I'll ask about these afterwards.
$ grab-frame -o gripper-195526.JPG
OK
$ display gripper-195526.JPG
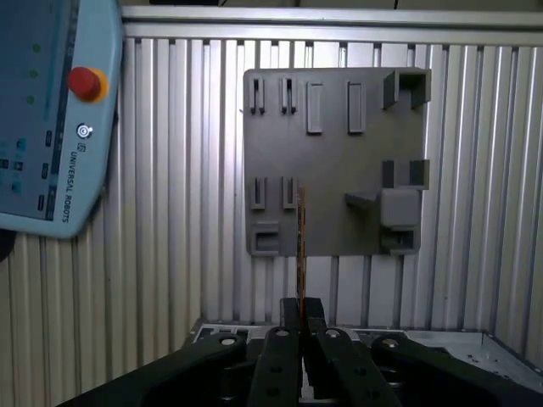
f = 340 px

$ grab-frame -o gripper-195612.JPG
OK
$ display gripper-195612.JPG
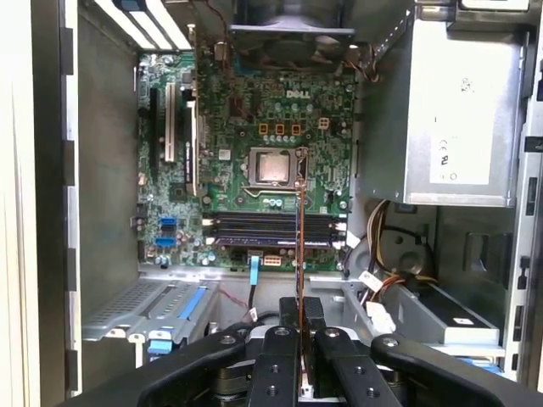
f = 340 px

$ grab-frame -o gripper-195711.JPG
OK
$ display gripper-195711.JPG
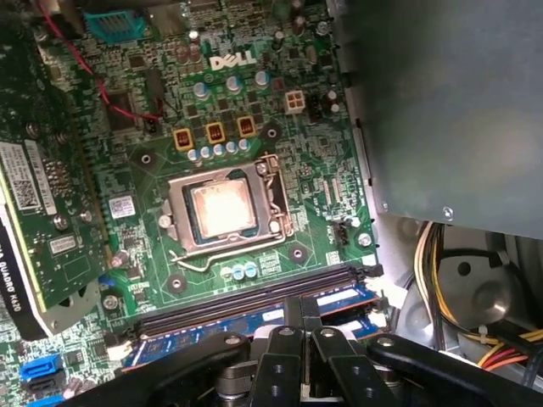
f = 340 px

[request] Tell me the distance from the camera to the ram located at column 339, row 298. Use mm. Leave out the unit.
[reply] 184
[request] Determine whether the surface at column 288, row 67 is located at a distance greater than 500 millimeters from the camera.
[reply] no
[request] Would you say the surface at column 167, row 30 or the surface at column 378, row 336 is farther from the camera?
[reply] surface at column 167, row 30
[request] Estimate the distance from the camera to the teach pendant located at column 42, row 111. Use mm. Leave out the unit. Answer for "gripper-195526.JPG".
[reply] 365
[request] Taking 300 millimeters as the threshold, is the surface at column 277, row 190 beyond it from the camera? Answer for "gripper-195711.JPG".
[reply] no
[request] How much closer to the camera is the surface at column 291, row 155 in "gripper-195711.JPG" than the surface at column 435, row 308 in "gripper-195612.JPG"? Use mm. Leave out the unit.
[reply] 86
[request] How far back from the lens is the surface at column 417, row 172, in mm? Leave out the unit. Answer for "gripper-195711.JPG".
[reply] 163
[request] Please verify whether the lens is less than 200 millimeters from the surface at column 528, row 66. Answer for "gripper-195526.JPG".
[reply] no
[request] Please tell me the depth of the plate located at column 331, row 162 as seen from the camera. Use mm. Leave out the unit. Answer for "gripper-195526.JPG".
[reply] 387
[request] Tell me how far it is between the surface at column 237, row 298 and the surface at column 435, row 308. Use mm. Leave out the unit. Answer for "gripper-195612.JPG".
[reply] 225
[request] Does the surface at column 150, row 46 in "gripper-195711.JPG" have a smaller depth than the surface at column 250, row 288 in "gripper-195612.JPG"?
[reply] yes
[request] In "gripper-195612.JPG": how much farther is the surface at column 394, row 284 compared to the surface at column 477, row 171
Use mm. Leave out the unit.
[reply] 118
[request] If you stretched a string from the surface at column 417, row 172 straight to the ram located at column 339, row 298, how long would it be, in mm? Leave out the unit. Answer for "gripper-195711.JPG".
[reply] 78
